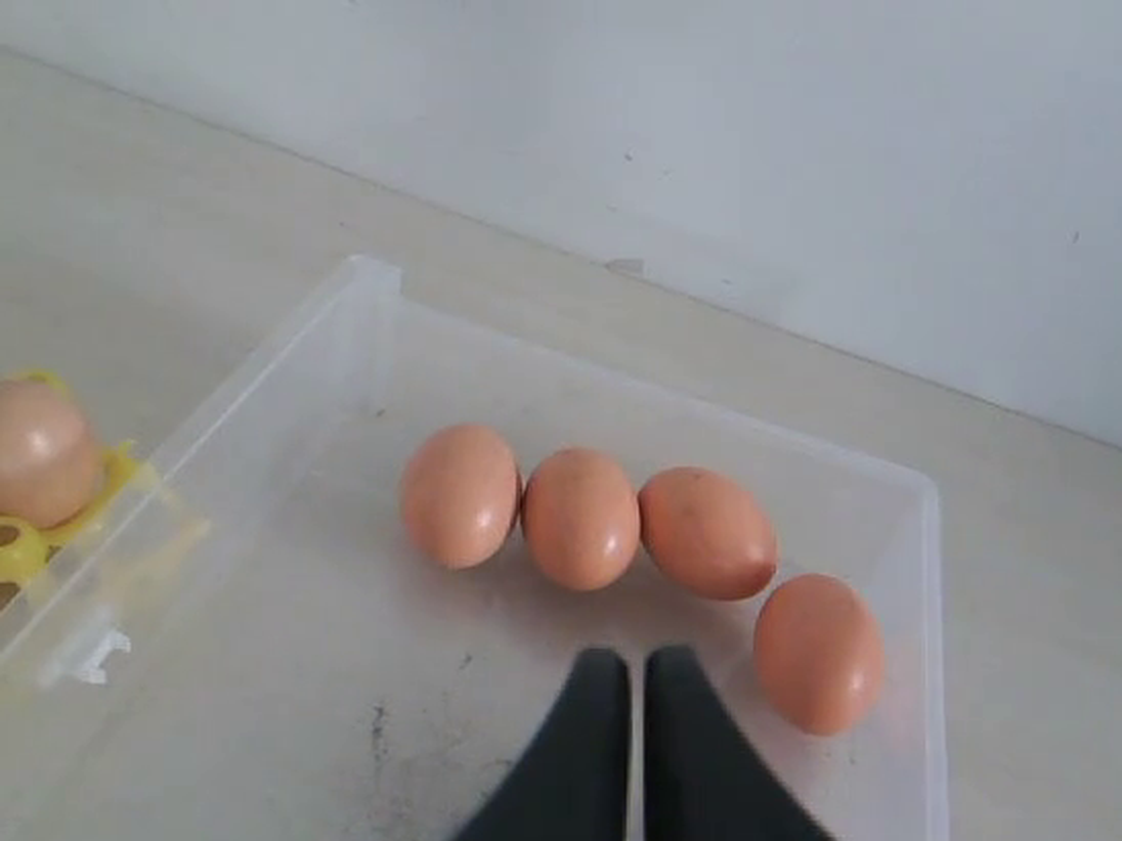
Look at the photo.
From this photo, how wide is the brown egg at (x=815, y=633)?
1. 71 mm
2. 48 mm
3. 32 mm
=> 2.
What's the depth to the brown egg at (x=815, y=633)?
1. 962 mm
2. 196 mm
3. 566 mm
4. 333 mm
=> 4.
